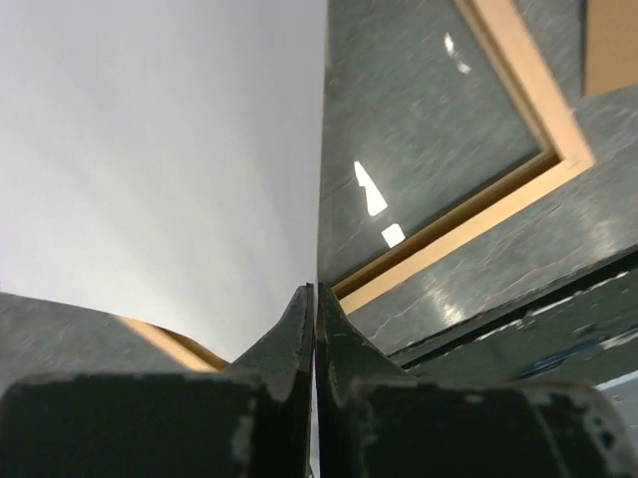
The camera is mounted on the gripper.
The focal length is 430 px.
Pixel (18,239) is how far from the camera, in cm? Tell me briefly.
Pixel (18,239) is at a depth of 31 centimetres.
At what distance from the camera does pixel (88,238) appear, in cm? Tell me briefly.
The depth of pixel (88,238) is 30 centimetres.
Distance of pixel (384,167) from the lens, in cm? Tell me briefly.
In camera coordinates, pixel (384,167) has a depth of 29 centimetres.
